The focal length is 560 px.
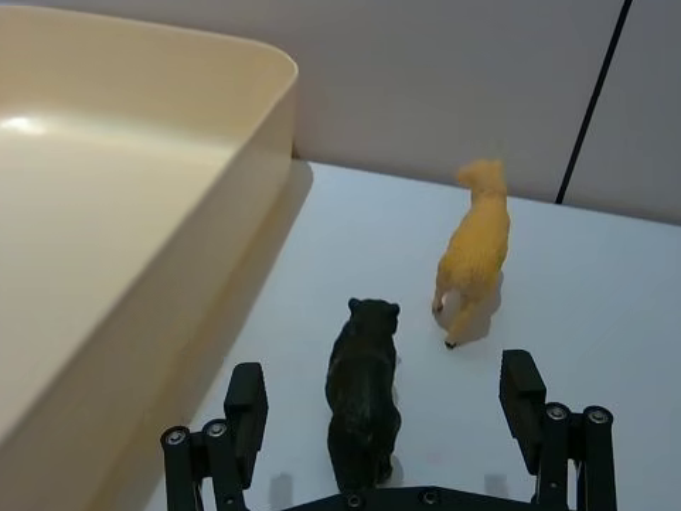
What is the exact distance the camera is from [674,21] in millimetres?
317

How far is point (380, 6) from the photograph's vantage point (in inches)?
13.76

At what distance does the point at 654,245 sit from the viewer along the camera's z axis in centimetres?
36.3

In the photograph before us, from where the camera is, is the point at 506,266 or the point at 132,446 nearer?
the point at 132,446

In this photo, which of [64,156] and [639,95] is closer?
[639,95]

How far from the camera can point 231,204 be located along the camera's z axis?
0.891ft

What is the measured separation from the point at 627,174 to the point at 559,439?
29.5 cm

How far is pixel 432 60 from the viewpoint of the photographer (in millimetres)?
363

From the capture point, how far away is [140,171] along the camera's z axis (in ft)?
1.27

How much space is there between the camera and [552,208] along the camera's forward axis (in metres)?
0.39

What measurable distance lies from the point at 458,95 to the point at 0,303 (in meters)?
0.30

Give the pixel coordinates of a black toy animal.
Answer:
(363, 389)

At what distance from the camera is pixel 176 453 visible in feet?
0.48

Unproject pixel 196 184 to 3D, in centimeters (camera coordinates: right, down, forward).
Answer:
(-9.6, -4.7, 37.8)

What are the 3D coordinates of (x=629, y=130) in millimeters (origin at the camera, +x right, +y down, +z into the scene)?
(194, -84, 360)

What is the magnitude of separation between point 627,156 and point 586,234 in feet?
0.20

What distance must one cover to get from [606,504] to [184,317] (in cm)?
18.7

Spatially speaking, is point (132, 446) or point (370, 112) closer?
point (132, 446)
